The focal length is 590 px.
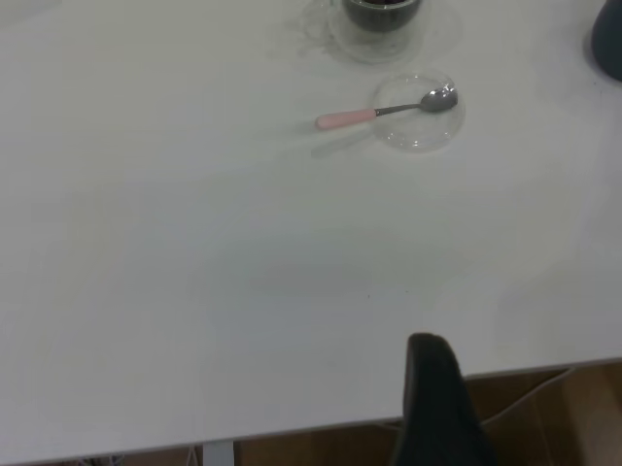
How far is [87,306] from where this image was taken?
1.594ft

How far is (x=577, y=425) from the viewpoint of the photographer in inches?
47.11

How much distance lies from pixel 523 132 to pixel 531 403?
0.84 meters

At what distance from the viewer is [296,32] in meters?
0.61

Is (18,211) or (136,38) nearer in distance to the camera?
(18,211)

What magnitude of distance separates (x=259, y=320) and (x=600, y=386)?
1004mm

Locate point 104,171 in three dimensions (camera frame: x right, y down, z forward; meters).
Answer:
(-0.192, -0.062, 0.541)

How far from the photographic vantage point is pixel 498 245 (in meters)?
0.50

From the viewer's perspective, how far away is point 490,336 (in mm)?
466

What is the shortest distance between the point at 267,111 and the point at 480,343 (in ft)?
0.94

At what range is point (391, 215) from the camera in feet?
1.69

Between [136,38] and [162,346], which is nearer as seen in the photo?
[162,346]

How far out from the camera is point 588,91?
22.15 inches

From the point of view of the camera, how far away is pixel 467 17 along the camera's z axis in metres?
0.61

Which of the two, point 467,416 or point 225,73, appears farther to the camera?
point 225,73

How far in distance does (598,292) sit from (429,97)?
22.9 centimetres

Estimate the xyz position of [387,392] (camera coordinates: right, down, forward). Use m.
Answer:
(0.052, 0.115, 0.449)

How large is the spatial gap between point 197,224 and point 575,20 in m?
0.43

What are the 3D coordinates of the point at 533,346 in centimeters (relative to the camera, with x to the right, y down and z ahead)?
(16.6, 8.2, 46.1)

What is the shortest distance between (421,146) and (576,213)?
0.14 m

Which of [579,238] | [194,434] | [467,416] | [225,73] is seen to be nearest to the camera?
[467,416]

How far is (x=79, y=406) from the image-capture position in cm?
45.2

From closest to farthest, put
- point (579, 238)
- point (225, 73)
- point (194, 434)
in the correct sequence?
point (194, 434) < point (579, 238) < point (225, 73)
